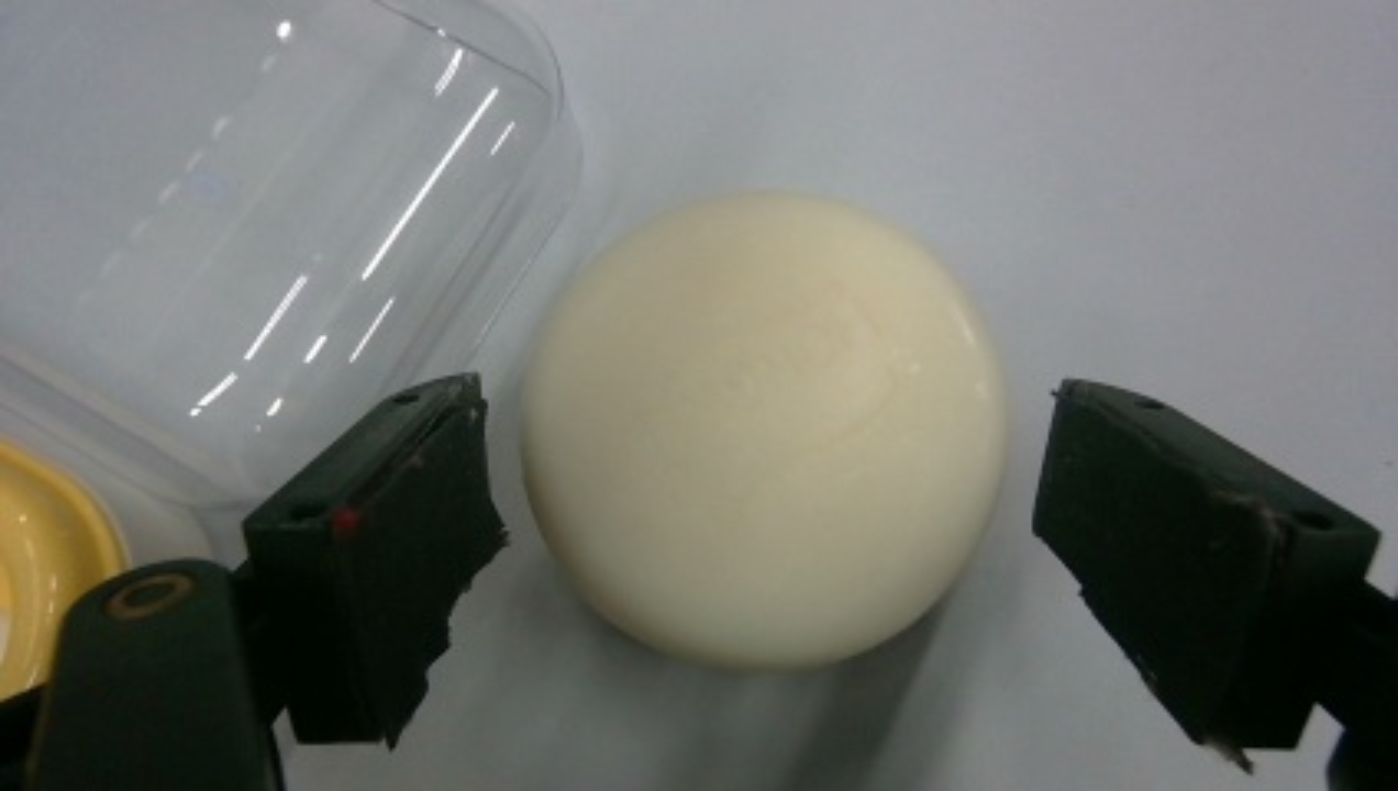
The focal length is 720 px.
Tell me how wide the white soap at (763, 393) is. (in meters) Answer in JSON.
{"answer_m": 0.060}
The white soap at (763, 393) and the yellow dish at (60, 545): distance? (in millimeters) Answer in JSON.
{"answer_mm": 87}
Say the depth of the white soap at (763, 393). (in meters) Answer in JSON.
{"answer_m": 0.090}
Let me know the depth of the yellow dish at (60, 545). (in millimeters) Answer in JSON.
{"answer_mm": 85}
